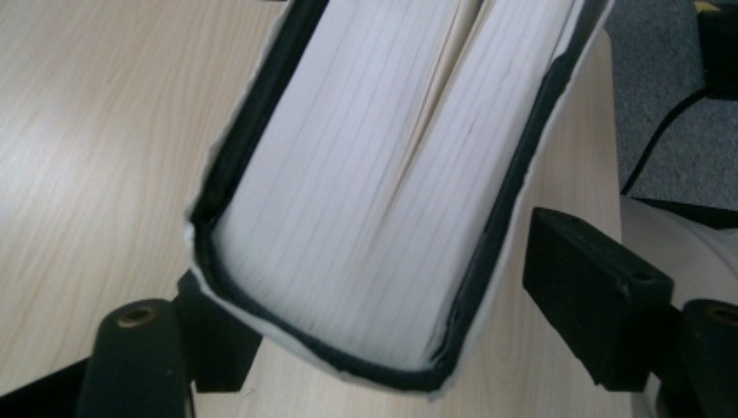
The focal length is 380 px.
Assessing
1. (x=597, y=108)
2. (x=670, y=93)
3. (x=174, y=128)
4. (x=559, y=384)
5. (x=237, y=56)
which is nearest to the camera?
(x=559, y=384)

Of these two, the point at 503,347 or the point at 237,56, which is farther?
the point at 237,56

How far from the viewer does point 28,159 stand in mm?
317

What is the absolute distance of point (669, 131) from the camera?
42.37 inches

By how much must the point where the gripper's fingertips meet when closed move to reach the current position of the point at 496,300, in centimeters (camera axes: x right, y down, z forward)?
(7.5, 5.4, 13.6)

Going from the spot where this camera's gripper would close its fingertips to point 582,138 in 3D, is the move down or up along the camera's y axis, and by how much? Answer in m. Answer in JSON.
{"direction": "up", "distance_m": 0.060}

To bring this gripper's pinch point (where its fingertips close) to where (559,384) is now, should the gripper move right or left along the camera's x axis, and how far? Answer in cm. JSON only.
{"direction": "right", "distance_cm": 10.6}

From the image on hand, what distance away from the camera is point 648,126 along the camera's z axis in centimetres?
108.5

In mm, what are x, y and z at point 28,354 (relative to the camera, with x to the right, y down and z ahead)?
(-234, 101, 258)

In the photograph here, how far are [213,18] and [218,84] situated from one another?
0.082 metres

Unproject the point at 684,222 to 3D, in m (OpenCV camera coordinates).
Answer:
(0.287, 0.012, 0.337)

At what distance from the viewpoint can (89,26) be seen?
1.206 ft

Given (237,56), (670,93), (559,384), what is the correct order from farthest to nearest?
(670,93) > (237,56) > (559,384)

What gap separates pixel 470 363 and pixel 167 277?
21.7cm

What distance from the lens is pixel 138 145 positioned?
314 mm

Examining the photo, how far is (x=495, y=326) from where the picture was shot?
24.2cm

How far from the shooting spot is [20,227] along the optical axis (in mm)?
294

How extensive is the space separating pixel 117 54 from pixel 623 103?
49.96 inches

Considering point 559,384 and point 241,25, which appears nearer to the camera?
point 559,384

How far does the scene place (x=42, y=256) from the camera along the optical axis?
28.4 cm

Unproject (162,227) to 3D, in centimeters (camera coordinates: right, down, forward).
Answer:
(-15.6, 1.4, 28.5)

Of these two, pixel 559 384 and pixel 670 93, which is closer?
pixel 559 384

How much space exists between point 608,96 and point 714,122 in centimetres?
113.4

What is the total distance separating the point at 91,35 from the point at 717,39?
1.606 metres

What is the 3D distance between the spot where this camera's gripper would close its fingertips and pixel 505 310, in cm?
16.6

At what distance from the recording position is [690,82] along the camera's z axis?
113.0 cm

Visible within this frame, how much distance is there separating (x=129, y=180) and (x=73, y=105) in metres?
0.104
